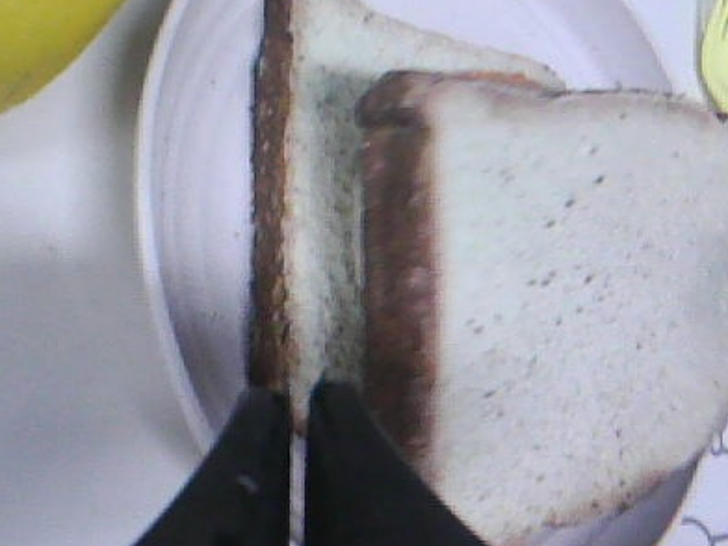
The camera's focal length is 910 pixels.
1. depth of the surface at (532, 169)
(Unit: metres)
0.195 m
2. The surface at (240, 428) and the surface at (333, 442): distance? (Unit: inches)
0.5 in
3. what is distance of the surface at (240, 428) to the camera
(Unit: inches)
4.2 in
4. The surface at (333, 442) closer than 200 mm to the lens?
Yep
